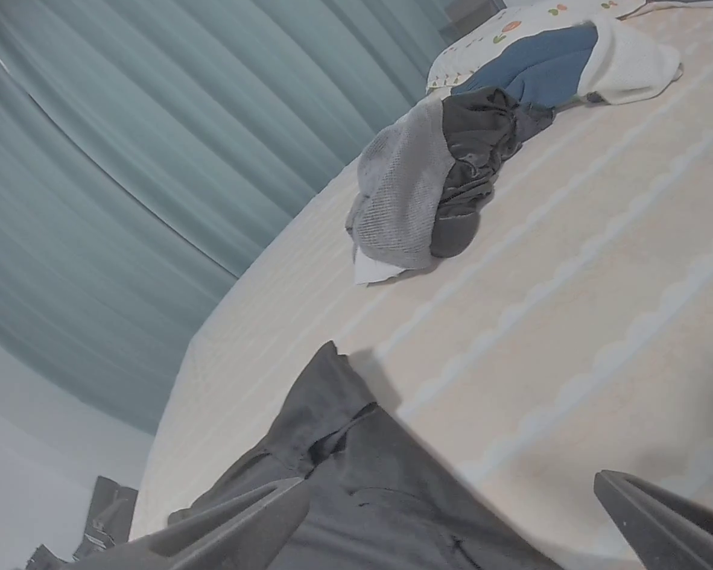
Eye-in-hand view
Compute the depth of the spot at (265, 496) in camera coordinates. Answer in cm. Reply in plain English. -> In this image, the depth of the spot at (265, 496) is roughly 7.7 cm.
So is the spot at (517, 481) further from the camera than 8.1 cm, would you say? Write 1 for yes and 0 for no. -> 1
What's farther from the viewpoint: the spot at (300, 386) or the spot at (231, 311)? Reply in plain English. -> Of the spot at (300, 386) and the spot at (231, 311), the one sitting further away is the spot at (231, 311).
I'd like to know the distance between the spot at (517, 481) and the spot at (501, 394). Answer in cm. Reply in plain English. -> A straight line from the spot at (517, 481) to the spot at (501, 394) would be 5.7 cm long.
